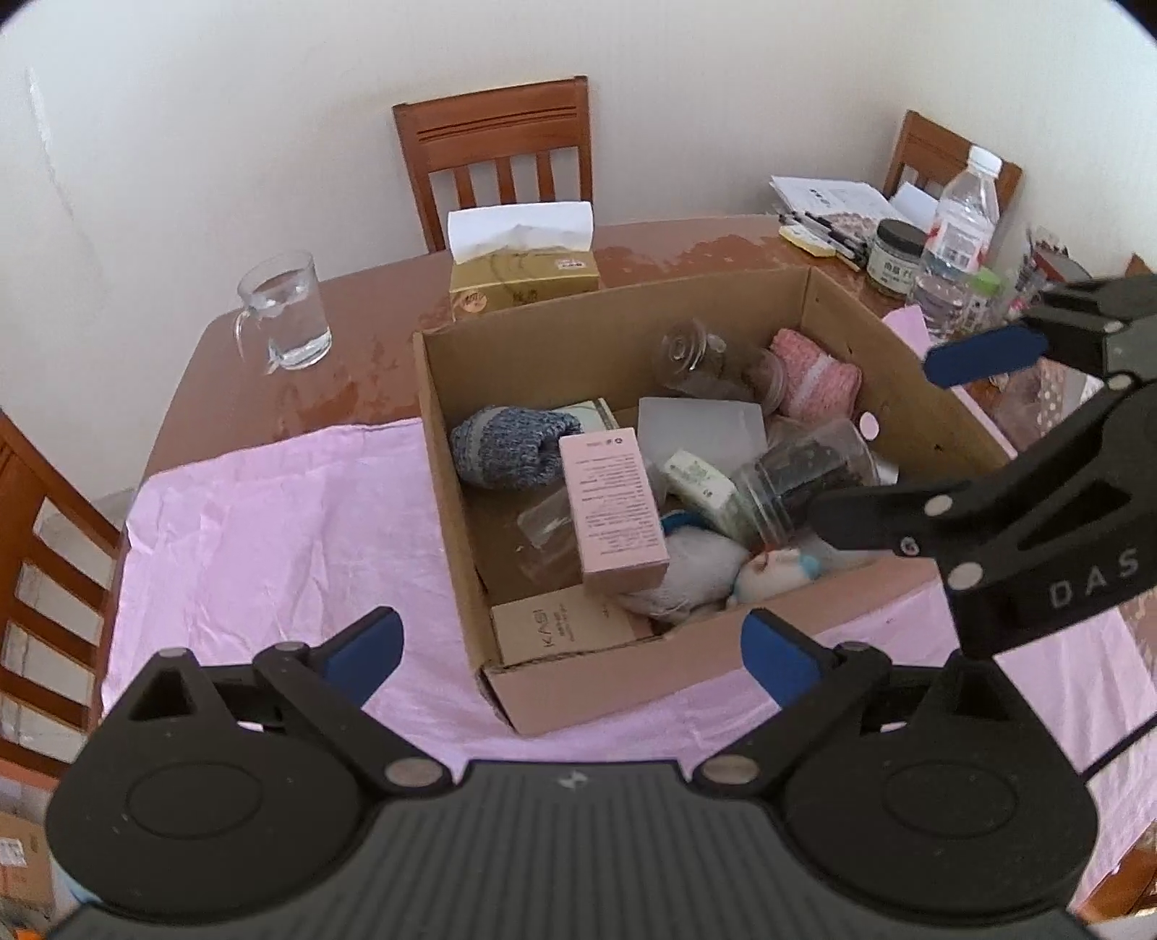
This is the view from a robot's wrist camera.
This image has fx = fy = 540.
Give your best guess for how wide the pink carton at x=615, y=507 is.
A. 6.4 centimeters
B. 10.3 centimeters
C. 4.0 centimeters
C
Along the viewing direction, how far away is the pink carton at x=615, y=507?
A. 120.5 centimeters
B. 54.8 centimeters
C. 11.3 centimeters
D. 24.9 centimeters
D
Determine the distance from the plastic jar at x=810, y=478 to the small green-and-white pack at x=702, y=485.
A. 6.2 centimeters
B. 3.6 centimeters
A
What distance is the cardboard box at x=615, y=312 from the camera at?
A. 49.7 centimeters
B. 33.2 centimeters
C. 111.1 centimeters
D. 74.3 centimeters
B
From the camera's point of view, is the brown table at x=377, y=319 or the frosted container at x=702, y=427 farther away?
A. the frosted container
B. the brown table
B
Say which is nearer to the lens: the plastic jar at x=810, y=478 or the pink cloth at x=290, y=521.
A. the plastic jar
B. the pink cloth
A
